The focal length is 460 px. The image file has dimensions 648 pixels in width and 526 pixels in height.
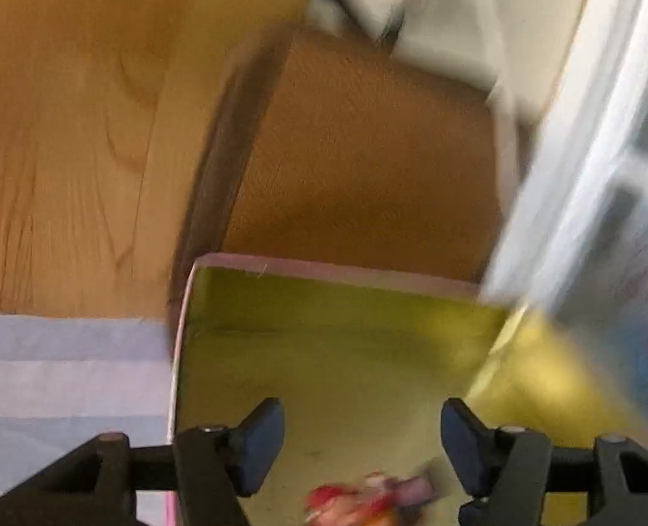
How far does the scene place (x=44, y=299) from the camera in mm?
320

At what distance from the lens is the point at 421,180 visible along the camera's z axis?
406mm

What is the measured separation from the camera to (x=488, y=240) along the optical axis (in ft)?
1.639

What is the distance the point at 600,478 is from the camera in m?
0.068

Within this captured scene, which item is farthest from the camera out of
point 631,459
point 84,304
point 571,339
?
point 571,339

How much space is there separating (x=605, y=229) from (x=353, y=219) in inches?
11.88

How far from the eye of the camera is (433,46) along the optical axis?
37.2 centimetres

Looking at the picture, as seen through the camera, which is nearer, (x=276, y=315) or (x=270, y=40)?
(x=270, y=40)

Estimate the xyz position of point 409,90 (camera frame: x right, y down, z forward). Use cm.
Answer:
(6.7, -14.3, 35.6)

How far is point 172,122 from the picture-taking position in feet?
1.002

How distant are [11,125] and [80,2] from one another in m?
0.092

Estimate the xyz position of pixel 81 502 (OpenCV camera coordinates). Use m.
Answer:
(-0.042, 0.039, 0.062)

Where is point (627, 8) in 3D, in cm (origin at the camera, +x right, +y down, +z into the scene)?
(34.1, -30.9, 38.8)

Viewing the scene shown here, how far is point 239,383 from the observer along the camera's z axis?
314 millimetres

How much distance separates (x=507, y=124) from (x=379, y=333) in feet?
0.834

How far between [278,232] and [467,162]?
195mm

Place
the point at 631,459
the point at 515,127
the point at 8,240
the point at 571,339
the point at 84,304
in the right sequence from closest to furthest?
the point at 631,459, the point at 8,240, the point at 84,304, the point at 515,127, the point at 571,339

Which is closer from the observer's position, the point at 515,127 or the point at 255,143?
the point at 255,143

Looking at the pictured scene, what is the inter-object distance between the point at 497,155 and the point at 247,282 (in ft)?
0.935

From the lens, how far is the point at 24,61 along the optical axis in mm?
228

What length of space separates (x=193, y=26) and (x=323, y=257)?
0.221 metres

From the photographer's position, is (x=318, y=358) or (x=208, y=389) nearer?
(x=208, y=389)

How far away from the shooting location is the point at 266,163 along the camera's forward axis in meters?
0.338
